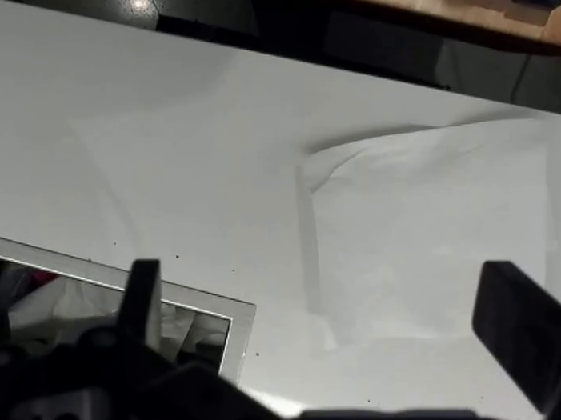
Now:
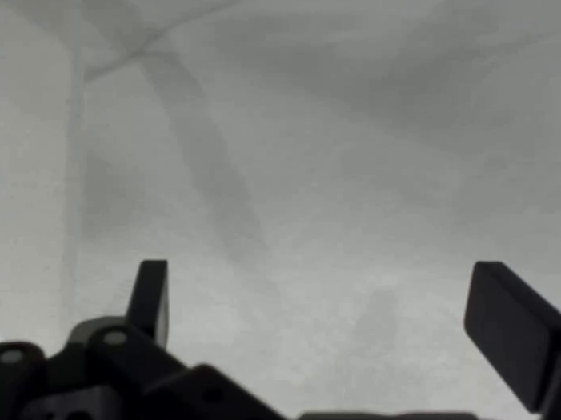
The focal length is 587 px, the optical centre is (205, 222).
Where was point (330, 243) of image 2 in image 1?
[414, 241]
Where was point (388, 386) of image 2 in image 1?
[453, 300]
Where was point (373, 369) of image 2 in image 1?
[445, 293]
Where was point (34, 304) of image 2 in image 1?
[292, 285]
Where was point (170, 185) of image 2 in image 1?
[342, 227]
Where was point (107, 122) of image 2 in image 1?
[313, 206]
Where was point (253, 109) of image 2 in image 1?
[372, 191]
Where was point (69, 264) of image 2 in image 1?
[305, 266]
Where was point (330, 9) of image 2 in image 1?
[396, 148]
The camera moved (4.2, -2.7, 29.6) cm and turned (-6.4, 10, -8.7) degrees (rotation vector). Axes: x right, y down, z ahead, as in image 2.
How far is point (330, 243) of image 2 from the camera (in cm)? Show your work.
Same point in image 1: (414, 241)
Lens distortion: small
Without the rotation = (414, 241) rotated by (6.4, -10, 8.7) degrees = (304, 199)
Parallax in y = 199 - 243 = -44 px
Pixels from centre = 199 - 222 = -23 px
Depth = (focal length × move down - pixels from centre × move ahead) / parallax = (587 × (-2.7) - (-23) × 29.6) / (-44) = (-1584.9 - (-680.8)) / (-44) = -904.1 / (-44) = 20.5 cm
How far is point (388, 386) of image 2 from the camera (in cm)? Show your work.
Same point in image 1: (453, 300)
Lens distortion: small
Without the rotation = (453, 300) rotated by (6.4, -10, 8.7) degrees = (329, 258)
Parallax in y = 258 - 386 = -128 px
Pixels from centre = 258 - 222 = 36 px
Depth = (focal length × move down - pixels from centre × move ahead) / parallax = (587 × (-2.7) - 36 × 29.6) / (-128) = (-1584.9 - 1065.6) / (-128) = -2650.5 / (-128) = 20.7 cm
